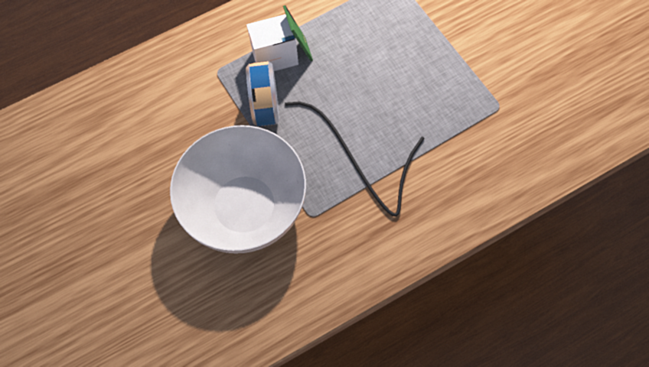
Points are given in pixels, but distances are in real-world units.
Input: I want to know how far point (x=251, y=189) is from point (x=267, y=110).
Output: 10.9 cm
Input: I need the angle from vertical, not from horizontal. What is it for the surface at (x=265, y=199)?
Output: 90°
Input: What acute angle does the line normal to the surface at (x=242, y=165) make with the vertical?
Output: 37°
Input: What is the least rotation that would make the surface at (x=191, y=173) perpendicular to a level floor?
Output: 33°
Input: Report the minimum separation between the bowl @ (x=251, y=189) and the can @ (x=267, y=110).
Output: 2.0 cm
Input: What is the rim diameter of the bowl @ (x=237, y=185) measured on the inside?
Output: 16.7 cm
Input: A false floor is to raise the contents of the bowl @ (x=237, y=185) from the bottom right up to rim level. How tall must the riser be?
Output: 6.3 cm
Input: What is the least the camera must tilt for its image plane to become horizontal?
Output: 23°
